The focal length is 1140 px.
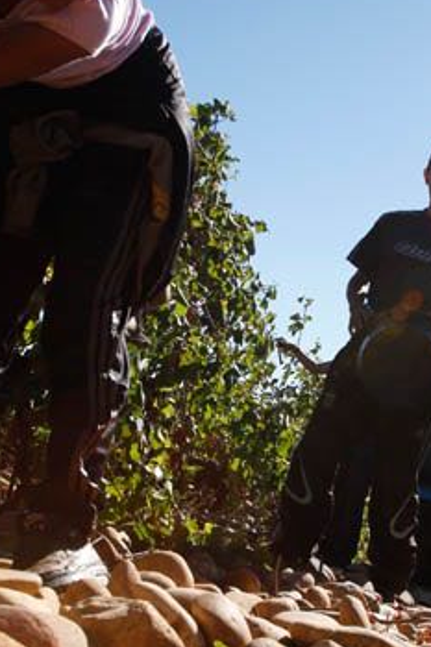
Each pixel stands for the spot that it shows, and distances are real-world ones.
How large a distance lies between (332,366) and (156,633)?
295 centimetres

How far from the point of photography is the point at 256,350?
246 inches

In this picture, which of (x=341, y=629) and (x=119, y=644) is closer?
(x=119, y=644)

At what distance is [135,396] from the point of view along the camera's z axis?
4.41m

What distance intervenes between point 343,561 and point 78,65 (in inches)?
124

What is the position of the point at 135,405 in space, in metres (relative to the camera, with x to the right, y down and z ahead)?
(-0.30, 0.31, 4.37)

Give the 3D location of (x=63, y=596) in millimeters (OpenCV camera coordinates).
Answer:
(-326, 589, 2476)

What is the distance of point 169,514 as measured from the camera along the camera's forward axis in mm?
4487

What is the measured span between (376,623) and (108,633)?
1731 millimetres

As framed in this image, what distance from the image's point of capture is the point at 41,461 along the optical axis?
4.35 m

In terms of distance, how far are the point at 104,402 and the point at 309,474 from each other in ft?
6.58

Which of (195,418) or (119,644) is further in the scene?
(195,418)

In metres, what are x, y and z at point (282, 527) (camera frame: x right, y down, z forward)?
(0.27, 0.84, 4.68)

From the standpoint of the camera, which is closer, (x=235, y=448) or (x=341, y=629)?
(x=341, y=629)

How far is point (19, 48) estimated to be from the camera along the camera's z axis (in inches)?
95.5

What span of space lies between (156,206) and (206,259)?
2.83 m

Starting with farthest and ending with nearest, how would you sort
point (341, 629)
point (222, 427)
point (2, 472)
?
point (222, 427)
point (2, 472)
point (341, 629)

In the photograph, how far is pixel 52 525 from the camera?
2.86 metres

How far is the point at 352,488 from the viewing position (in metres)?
5.23

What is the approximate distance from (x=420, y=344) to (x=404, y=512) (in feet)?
2.31

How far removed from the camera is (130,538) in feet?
14.1

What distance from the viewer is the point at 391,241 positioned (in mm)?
4993

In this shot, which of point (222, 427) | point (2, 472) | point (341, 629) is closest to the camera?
point (341, 629)
